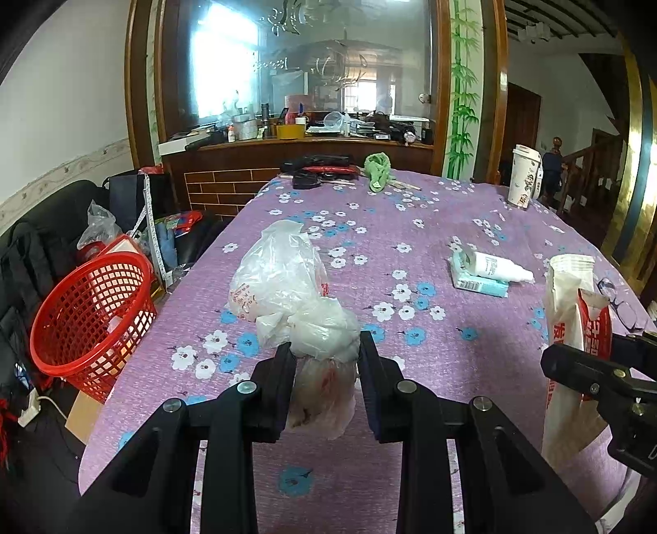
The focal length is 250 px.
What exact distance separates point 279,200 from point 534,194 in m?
0.71

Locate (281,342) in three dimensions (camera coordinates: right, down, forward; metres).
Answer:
(-0.018, 0.027, 0.095)

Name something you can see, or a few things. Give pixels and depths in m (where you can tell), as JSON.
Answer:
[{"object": "spray bottle", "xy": [497, 267], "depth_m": 0.255}, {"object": "red basket", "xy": [90, 316]}, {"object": "purple flowered bench", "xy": [411, 230], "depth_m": 0.394}, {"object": "paper cup", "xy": [524, 177], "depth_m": 0.508}, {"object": "crumpled plastic bag", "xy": [304, 312], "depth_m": 0.093}]

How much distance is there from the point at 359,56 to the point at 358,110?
0.832 ft

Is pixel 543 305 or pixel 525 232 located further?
pixel 525 232

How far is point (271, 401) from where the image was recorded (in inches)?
2.87

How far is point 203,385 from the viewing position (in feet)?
0.57

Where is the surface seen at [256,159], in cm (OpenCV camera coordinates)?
(-27.7, -44.1, 88.5)

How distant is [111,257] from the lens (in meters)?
0.26

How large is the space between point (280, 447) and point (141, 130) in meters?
1.55

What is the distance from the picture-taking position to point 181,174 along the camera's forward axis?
3.279ft

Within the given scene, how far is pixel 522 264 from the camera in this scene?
1.077 feet

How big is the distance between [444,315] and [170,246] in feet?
3.03

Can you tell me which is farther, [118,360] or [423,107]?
[423,107]

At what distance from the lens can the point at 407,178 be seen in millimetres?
671

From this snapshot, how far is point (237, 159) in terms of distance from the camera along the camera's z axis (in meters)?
0.90

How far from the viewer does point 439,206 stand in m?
0.51

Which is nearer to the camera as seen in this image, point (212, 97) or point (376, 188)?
point (376, 188)
